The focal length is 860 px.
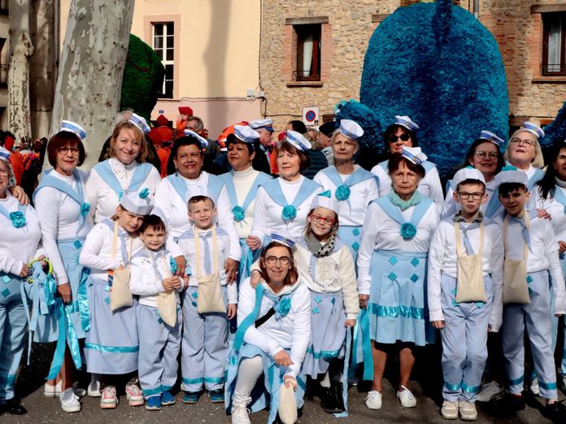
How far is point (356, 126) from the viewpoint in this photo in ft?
19.8

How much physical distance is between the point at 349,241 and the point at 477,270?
3.57ft

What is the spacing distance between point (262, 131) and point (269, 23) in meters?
17.3

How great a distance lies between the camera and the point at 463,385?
212 inches

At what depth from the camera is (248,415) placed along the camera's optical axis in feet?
17.3

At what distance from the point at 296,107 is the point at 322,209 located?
19.3 meters

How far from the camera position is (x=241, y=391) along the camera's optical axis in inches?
205

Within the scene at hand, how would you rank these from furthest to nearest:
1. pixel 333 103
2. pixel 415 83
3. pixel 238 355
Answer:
pixel 333 103 > pixel 415 83 > pixel 238 355

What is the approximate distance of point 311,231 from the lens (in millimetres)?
5507

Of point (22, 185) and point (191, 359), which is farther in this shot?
point (22, 185)

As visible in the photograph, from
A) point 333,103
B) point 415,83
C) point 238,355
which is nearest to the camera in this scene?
point 238,355

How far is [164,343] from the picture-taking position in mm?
5521

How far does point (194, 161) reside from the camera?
231 inches

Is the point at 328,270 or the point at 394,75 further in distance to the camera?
the point at 394,75

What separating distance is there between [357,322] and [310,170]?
2212 millimetres

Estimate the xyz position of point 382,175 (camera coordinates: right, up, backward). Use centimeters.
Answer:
(73, 27, -633)

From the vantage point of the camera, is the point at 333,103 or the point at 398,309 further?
the point at 333,103

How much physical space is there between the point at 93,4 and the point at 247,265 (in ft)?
11.6

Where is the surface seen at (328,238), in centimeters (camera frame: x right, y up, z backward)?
(29, -17, -545)

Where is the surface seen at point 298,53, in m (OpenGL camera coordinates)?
(0.45, 4.55, -24.59)

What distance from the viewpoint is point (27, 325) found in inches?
208

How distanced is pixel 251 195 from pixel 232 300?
0.78m

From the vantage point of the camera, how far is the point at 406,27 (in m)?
7.88
